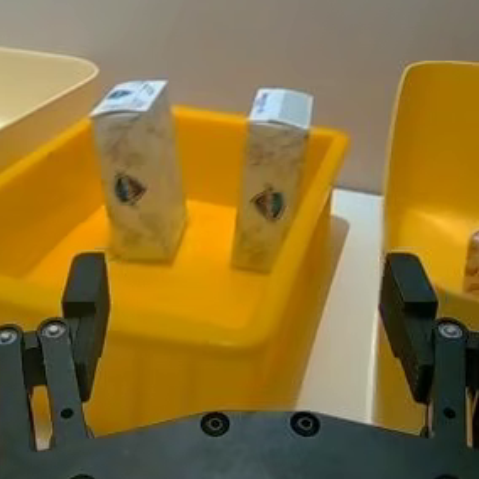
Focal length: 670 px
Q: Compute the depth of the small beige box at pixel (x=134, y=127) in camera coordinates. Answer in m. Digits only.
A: 0.379
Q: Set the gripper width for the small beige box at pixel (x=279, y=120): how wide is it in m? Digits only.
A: 0.034
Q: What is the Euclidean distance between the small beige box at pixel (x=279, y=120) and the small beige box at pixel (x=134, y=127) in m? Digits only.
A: 0.082
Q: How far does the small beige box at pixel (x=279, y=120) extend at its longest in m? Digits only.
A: 0.111
